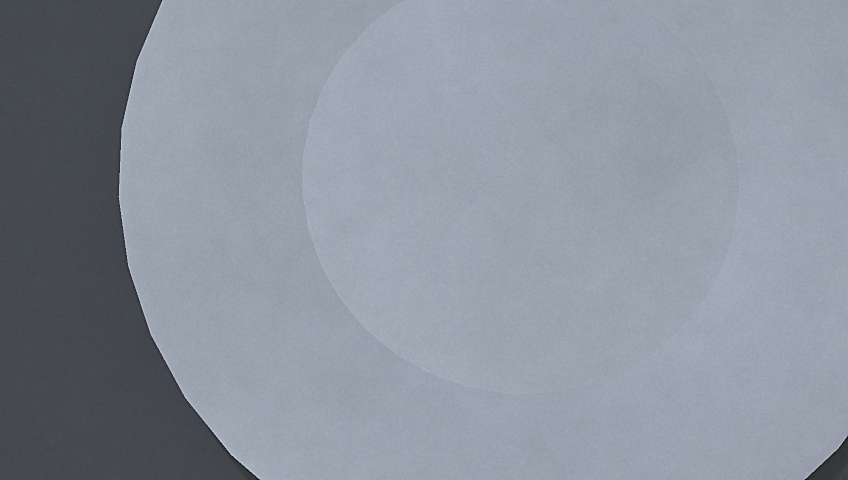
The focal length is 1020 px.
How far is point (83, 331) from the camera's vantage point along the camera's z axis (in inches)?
10.37

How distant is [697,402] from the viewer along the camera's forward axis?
0.819 ft

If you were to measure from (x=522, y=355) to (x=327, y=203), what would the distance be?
64mm

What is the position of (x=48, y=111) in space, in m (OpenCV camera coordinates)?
(-0.101, -0.035, 0.274)

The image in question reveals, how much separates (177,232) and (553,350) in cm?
9.9

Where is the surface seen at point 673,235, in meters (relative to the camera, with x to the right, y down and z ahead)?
(0.065, -0.001, 0.263)

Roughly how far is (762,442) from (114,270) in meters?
0.168

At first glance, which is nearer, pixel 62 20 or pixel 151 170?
pixel 151 170

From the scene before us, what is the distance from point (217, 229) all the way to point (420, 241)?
52 mm

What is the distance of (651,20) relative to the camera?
27.4 centimetres

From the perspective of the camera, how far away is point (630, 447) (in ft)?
0.810

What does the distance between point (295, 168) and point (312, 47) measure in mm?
33

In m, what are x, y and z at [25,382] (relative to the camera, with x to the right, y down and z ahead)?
(-0.103, 0.037, 0.261)

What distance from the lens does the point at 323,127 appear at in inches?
10.58

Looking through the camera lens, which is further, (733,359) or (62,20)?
(62,20)

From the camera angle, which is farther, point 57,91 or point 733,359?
point 57,91

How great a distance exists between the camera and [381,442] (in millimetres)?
246

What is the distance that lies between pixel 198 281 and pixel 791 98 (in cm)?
15.8

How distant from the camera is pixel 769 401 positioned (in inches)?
9.65

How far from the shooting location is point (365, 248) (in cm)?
26.3

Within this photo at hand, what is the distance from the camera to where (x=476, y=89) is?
0.270 m
